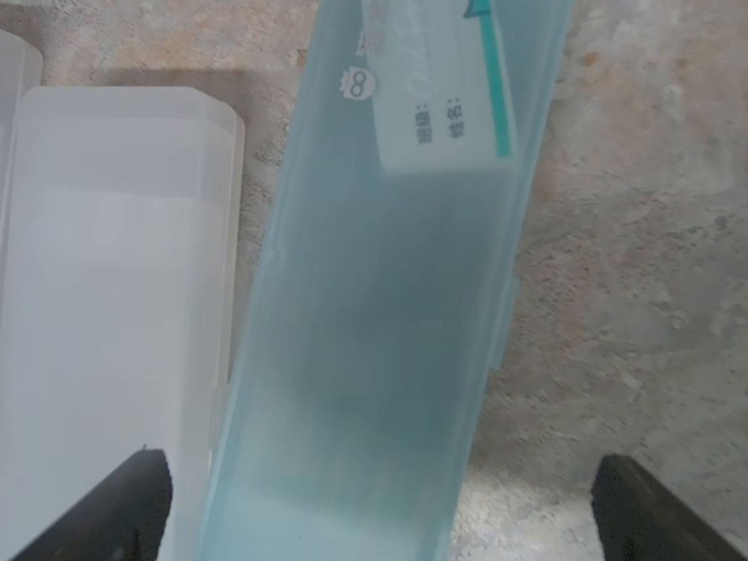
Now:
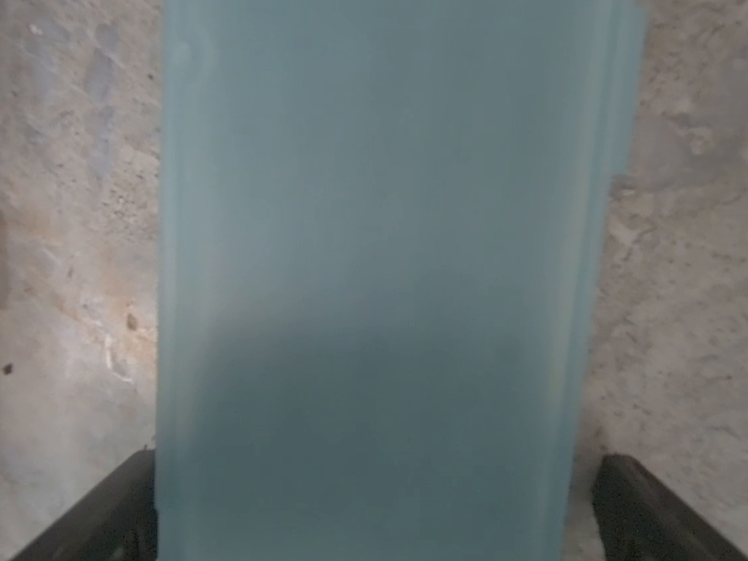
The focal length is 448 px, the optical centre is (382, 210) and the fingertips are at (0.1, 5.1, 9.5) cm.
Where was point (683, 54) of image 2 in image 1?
[658, 265]
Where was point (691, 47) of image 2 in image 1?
[663, 260]
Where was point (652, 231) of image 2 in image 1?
[652, 380]
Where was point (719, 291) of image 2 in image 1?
[708, 424]
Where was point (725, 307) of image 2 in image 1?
[715, 437]
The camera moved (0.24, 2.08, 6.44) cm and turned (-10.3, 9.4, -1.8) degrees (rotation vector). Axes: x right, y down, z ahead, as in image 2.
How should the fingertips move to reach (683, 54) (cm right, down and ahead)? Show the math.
In image 1: (658, 265)
Lens distortion: small, but non-square pixels can throw off triangulation
Depth by eye: about 9.0 cm
Right of the camera: about 6.1 cm
Down from the camera: about -2.9 cm
Offset = (right, down, depth) - fingertips = (6.1, -2.9, 9.0) - (0.1, 5.1, 9.5) = (6.0, -8.0, -0.5) cm
If I closed now, would that point be between the fingertips? no
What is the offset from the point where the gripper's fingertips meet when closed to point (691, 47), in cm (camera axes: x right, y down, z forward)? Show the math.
In image 1: (663, 260)
Lens distortion: small, but non-square pixels can throw off triangulation
Depth by eye: about 9.0 cm
Right of the camera: about 6.2 cm
Down from the camera: about -3.1 cm
Offset = (right, down, depth) - fingertips = (6.2, -3.1, 9.0) - (0.1, 5.1, 9.5) = (6.1, -8.2, -0.5) cm
If I closed now, would that point be between the fingertips? no
